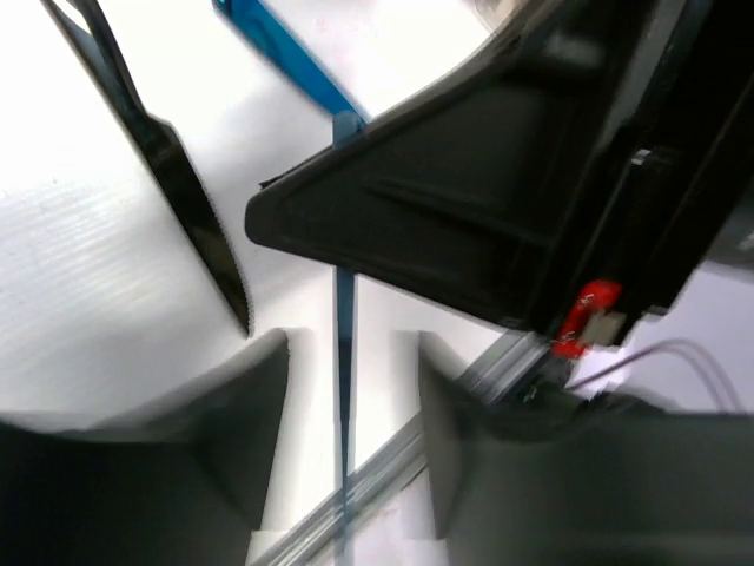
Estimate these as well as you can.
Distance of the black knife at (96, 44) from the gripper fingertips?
approx 15.8 cm
